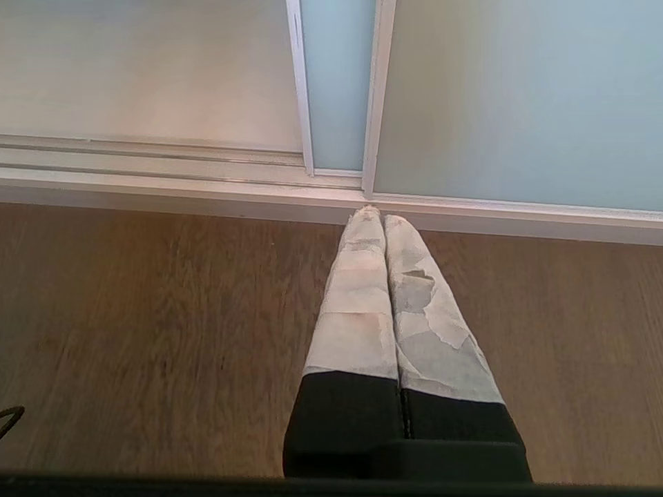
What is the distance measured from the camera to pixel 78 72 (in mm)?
854

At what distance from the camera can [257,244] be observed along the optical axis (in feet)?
2.55

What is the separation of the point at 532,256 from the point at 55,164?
0.84 metres

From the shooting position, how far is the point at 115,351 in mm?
698

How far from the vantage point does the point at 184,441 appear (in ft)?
2.10

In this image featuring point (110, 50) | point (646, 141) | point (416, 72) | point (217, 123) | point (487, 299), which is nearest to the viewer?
point (416, 72)

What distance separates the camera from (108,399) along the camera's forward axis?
667 millimetres

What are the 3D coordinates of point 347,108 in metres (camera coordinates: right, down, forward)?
(0.021, -0.192, 0.608)

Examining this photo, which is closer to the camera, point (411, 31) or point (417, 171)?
point (411, 31)

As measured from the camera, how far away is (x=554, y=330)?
711 mm

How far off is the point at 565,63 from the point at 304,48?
0.951ft

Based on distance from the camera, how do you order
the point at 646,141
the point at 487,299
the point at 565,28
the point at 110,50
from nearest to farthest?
the point at 565,28 → the point at 646,141 → the point at 487,299 → the point at 110,50

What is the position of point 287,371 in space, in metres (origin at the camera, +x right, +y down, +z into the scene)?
(-0.067, 0.189, 0.683)

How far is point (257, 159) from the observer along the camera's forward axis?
77.3 cm

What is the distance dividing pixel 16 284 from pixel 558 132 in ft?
2.83

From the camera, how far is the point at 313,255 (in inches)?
30.20

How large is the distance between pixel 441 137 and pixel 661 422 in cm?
54.4

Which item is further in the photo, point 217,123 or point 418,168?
point 217,123

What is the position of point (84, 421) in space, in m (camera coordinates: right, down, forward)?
(-0.363, 0.255, 0.654)

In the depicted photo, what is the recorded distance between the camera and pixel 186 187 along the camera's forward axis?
0.75m

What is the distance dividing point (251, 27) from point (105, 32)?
0.29 meters

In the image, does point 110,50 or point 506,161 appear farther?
point 110,50

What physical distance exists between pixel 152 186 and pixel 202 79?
241 mm
